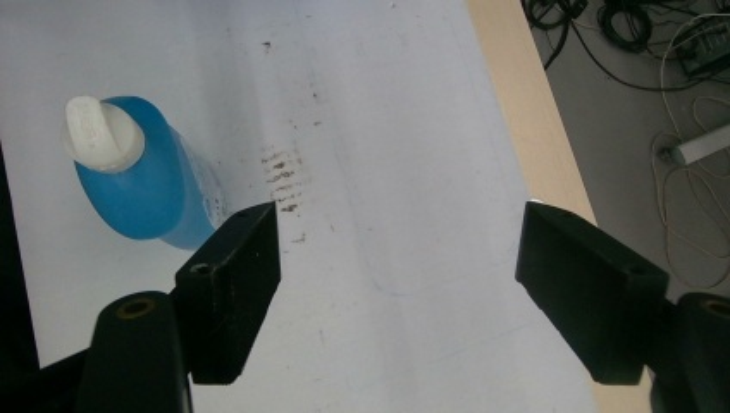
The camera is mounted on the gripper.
Measured from the camera, the point at x=169, y=312 is 7 cm away.
Measured from the camera, the point at x=445, y=150 is 42 cm away.
Measured from the camera, the point at x=379, y=90 is 42 cm away.
Measured from the camera, the point at x=174, y=252 is 35 cm away.
Measured from the camera, the point at x=73, y=224 is 34 cm away.
Measured from the camera, the point at x=546, y=85 is 48 cm away.
